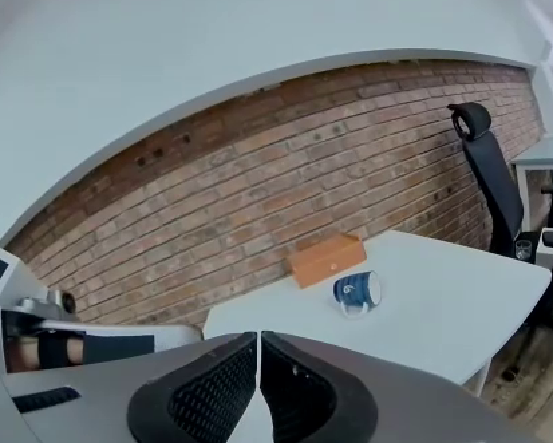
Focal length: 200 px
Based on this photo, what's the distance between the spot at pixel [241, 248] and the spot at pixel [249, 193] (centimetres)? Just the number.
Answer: 20.1
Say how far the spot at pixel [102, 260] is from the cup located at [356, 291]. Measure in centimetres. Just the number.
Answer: 91.9
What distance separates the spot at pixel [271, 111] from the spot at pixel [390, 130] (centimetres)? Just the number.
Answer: 49.6
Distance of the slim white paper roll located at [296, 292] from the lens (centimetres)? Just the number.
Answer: not in view
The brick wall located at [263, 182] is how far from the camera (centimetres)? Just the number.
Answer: 71.7
